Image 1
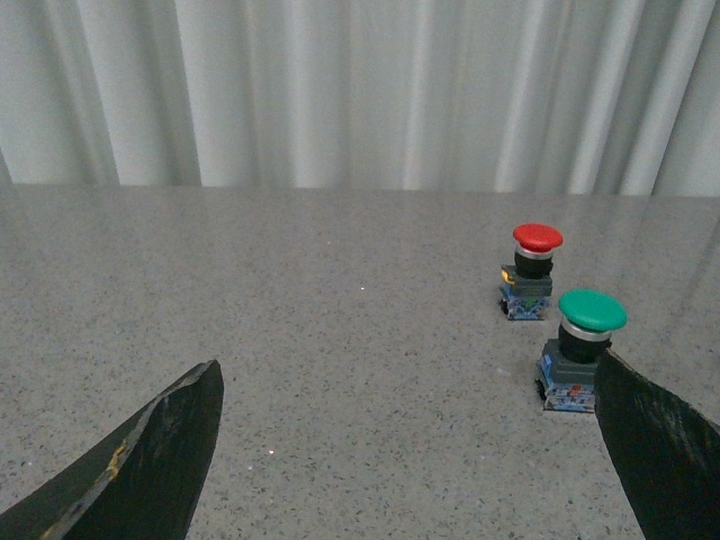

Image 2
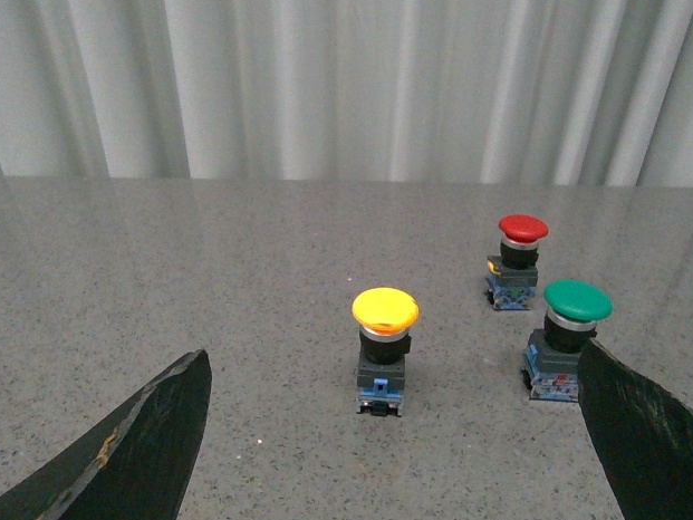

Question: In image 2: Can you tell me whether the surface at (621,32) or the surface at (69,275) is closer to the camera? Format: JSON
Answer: {"result": "surface at (69,275)"}

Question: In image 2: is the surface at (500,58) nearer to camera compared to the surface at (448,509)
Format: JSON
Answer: {"result": false}

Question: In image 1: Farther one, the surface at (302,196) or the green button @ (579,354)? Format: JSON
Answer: {"result": "surface at (302,196)"}

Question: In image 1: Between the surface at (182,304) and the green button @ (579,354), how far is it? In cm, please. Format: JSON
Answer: {"result_cm": 31.9}

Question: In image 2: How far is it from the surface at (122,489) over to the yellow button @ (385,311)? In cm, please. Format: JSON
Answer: {"result_cm": 19.9}

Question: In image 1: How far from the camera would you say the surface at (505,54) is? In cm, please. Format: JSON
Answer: {"result_cm": 59.8}

